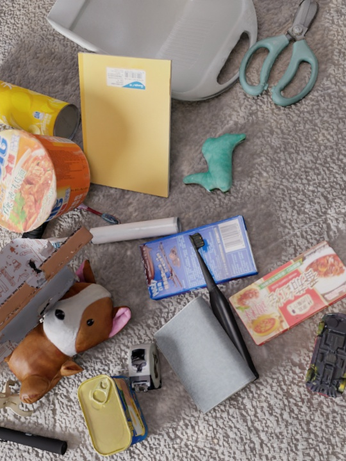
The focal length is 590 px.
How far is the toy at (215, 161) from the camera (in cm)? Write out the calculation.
Opposite edges: (227, 133), (210, 192)
Real size ≈ 9.0 cm
Size in pixels = √((227 − 210)² + (192 − 133)²) = 61 px
Distance = focal length × real size / size in pixels = 590 × 9.0 / 61 = 87.0 cm
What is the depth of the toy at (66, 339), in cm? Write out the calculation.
Opposite edges: (111, 296), (19, 393)
Real size ≈ 19.4 cm
Size in pixels = √((111 − 19)² + (393 − 296)²) = 134 px
Distance = focal length × real size / size in pixels = 590 × 19.4 / 134 = 85.4 cm
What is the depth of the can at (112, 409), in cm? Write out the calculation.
Opposite edges: (98, 375), (124, 450)
Real size ≈ 11.0 cm
Size in pixels = √((124 − 98)² + (450 − 375)²) = 79 px
Distance = focal length × real size / size in pixels = 590 × 11.0 / 79 = 82.2 cm
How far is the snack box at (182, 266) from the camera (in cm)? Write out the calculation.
Opposite edges: (144, 271), (250, 243)
Real size ≈ 15.7 cm
Size in pixels = √((250 − 144)² + (271 − 243)²) = 110 px
Distance = focal length × real size / size in pixels = 590 × 15.7 / 110 = 84.2 cm
